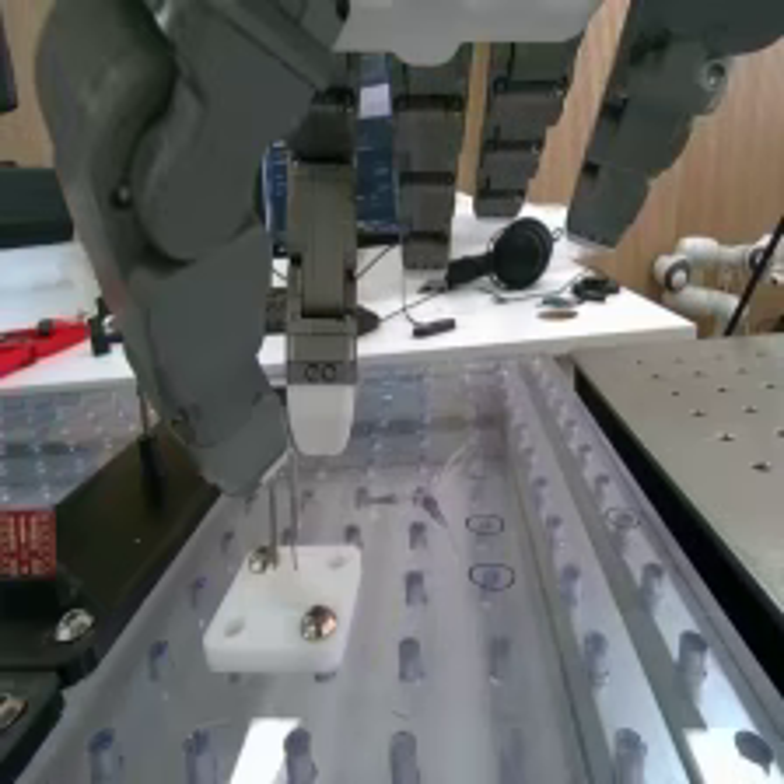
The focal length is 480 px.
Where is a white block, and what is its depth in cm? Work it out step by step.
Position in the image: (257, 628)
Endpoints: (218, 609), (351, 609)
Apparent size = 351 - 218 = 133 px
Actual size: about 4.0 cm
Distance = focal length * actual size / apparent size = 480 * 4.0 / 133 = 14.4 cm
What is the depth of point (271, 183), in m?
0.981
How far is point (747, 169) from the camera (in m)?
2.348
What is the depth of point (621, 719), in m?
0.110
